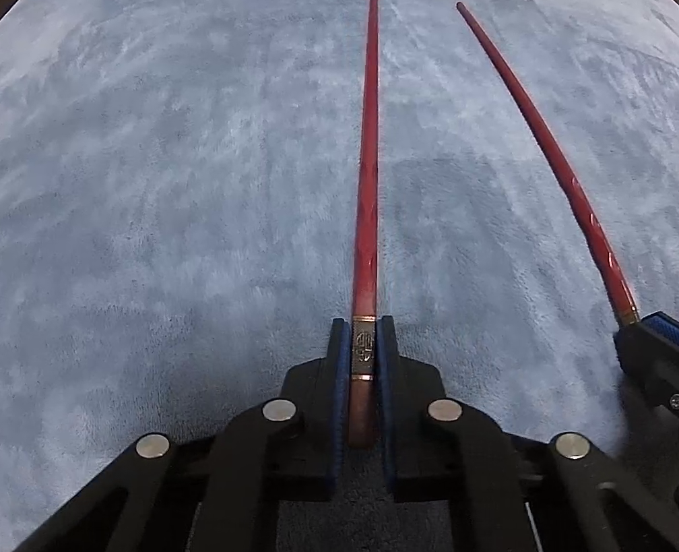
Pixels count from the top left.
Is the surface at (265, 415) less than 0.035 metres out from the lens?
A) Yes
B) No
B) No

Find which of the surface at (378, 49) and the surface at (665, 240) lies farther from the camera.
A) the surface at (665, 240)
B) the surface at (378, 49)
B) the surface at (378, 49)

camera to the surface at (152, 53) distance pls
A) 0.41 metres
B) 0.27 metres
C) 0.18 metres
C) 0.18 metres

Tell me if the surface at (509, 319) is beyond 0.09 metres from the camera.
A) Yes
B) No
A) Yes

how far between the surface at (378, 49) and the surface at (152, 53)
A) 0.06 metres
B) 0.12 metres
B) 0.12 metres

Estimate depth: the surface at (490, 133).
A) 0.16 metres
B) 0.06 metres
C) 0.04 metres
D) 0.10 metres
A) 0.16 metres

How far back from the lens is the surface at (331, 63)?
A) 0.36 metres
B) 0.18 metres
B) 0.18 metres

